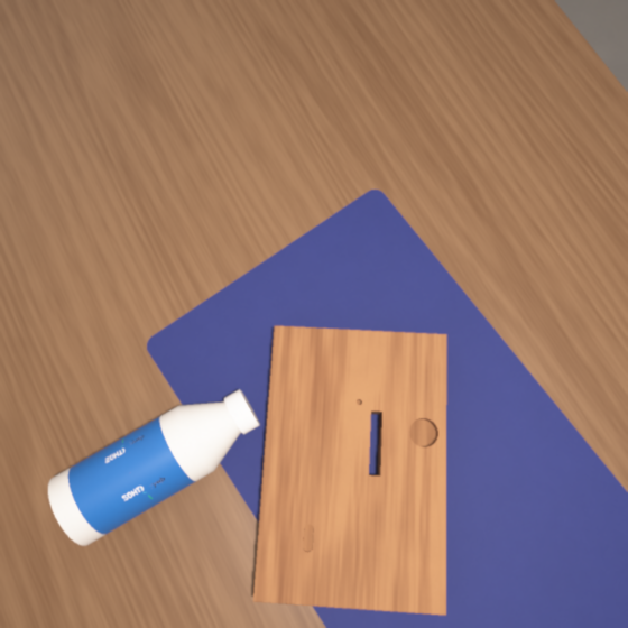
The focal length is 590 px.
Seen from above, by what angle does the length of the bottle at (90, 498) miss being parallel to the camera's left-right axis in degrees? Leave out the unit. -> 30
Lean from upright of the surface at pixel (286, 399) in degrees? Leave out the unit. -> 90
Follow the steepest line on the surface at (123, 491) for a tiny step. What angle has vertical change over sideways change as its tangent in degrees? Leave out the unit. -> 24
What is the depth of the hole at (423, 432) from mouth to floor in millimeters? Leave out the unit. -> 11
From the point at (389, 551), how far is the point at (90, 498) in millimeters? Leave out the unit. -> 205
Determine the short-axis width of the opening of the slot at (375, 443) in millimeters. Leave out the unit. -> 8
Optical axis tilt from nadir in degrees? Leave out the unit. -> 15
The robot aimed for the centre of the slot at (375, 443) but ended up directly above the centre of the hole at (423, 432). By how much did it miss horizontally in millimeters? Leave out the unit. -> 36
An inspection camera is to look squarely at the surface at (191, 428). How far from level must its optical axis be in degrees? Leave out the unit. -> 64
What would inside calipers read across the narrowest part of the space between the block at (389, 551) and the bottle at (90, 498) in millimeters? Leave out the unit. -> 5
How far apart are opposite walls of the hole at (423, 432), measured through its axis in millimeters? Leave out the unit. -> 21
